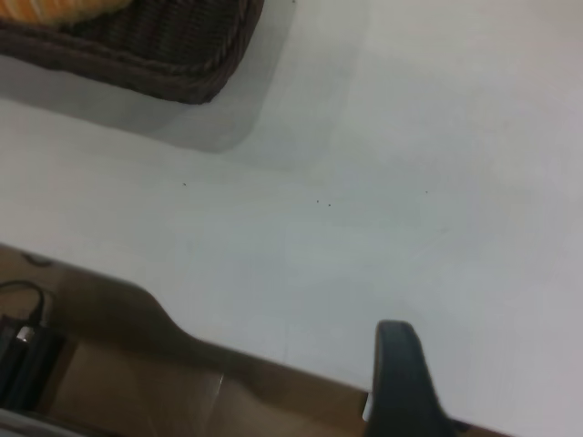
Prompt: Give the range difference of the spot at (x=43, y=361) relative to the spot at (x=509, y=266).
1: 172.0 cm 2: 79.9 cm
Response: 2

Prompt: Give the range difference of the spot at (x=69, y=323) relative to the spot at (x=381, y=68).
1: 81.4 cm 2: 293.5 cm 3: 557.3 cm 4: 154.5 cm
Response: 1

Prompt: Give the range difference of the spot at (x=75, y=301) relative to the spot at (x=219, y=16).
1: 127.6 cm 2: 82.7 cm
Response: 2

Prompt: the depth at the spot at (x=299, y=249)?
1: 42.2 cm 2: 14.8 cm 3: 29.7 cm 4: 20.9 cm
Response: 1

Prompt: how far apart the spot at (x=43, y=361) and the spot at (x=381, y=68)
1: 33.0 cm 2: 59.1 cm 3: 105.8 cm
Response: 3

Prompt: Determine the distance from the spot at (x=299, y=249) to the spot at (x=219, y=16).
1: 41.4 cm 2: 21.4 cm
Response: 2

